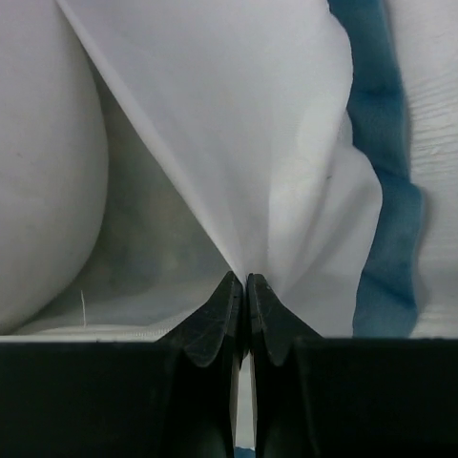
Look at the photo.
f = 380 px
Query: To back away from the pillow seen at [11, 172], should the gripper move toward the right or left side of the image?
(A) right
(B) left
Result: A
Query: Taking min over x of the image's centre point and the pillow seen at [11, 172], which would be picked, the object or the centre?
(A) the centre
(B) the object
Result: B
